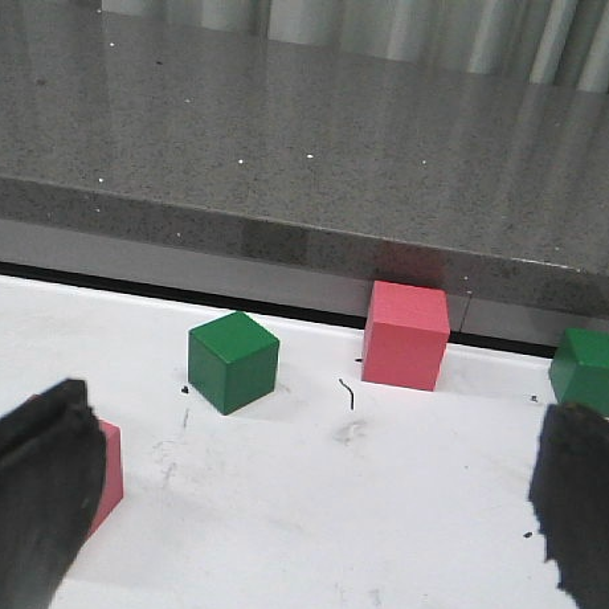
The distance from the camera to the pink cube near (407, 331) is forty-nine centimetres.
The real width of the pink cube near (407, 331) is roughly six centimetres.
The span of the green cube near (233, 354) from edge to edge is seven centimetres.
